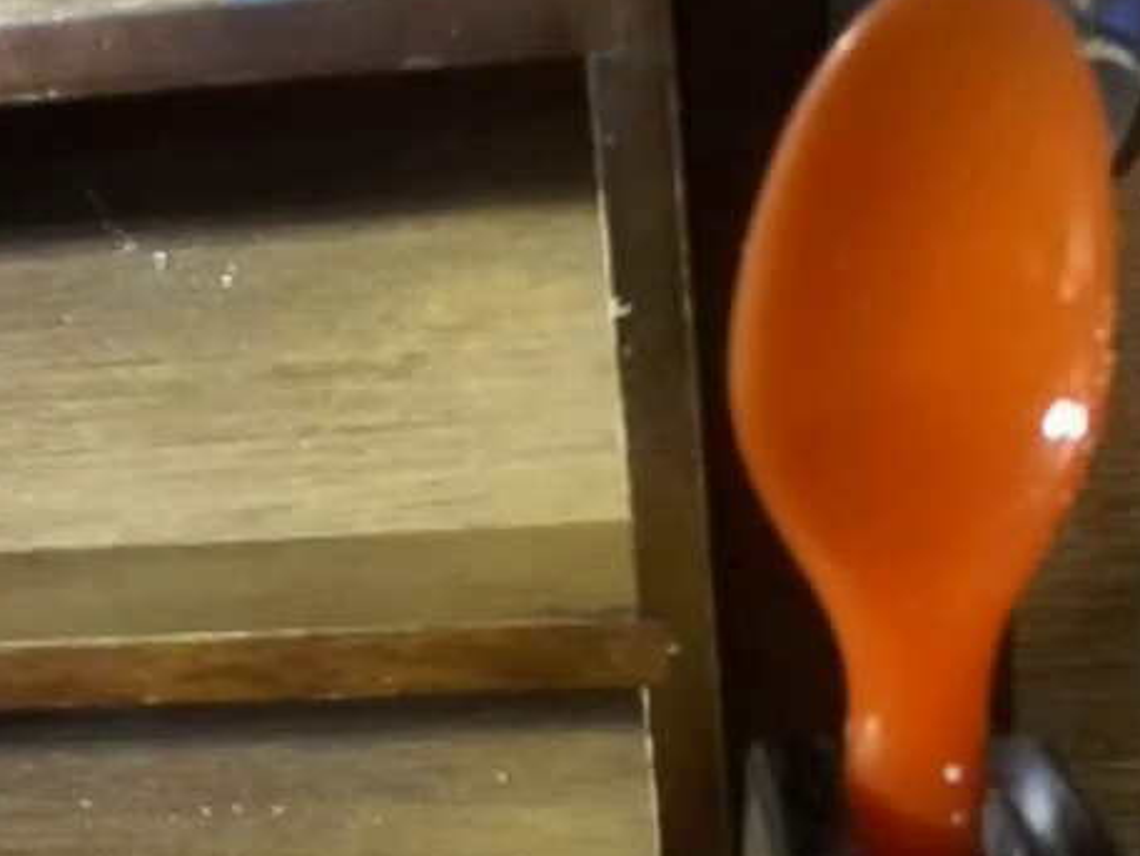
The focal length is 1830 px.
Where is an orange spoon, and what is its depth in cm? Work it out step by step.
Position in the image: (921, 345)
Endpoints: (749, 470), (1053, 530)
Apparent size = √((1053 − 749)² + (530 − 470)²) = 310 px
Actual size ≈ 2.6 cm
Depth = focal length × actual size ÷ apparent size = 1830 × 2.6 ÷ 310 = 15.3 cm
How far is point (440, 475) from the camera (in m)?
0.26
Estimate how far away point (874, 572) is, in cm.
15.6
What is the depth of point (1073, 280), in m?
0.15
